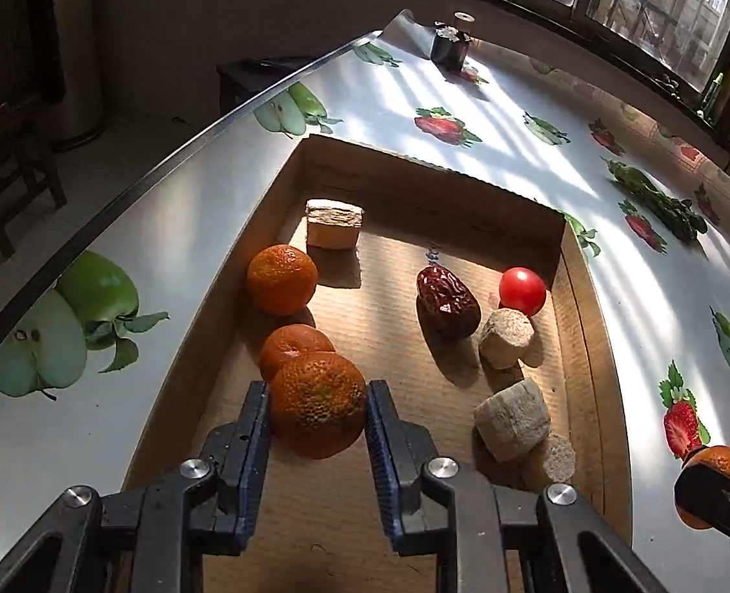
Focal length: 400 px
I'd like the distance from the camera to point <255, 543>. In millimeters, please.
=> around 131 mm
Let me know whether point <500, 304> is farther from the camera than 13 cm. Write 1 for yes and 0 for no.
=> 1
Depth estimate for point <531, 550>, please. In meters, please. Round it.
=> around 0.07 m
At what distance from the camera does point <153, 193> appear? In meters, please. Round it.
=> around 0.20 m
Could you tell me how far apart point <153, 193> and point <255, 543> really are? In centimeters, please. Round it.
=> around 19 cm
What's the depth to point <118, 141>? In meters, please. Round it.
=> around 1.44 m
